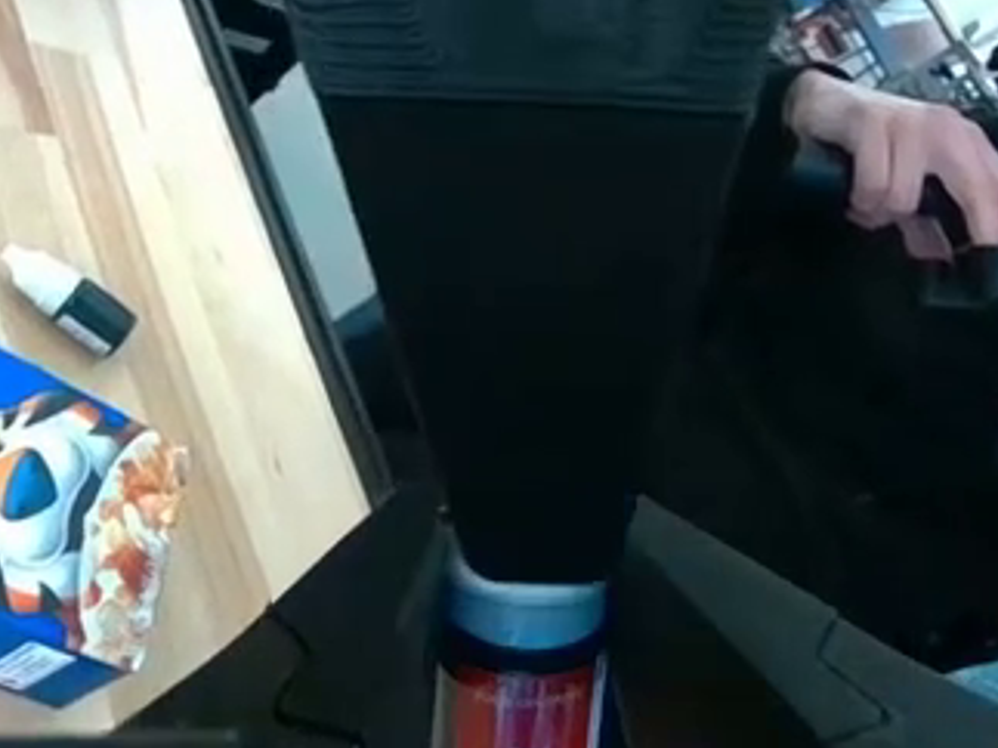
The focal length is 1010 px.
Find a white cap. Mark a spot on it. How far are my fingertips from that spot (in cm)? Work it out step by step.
Where the fingertips would meet: pixel (521, 530), depth ≈ 11.0 cm
White cap: pixel (44, 279), depth ≈ 33.3 cm
Ahead = object depth - fingertip depth = 33.3 - 11.0 = 22.3 cm
Right of the fingertips ≈ -13.8 cm
Down from the fingertips ≈ -4.4 cm
Straight-line distance = √(ahead² + right² + down²) = √(22.3² + (-13.8)² + (-4.4)²) = 26.6 cm
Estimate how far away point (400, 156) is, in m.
0.064
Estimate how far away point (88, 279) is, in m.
0.342
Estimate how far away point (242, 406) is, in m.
0.394
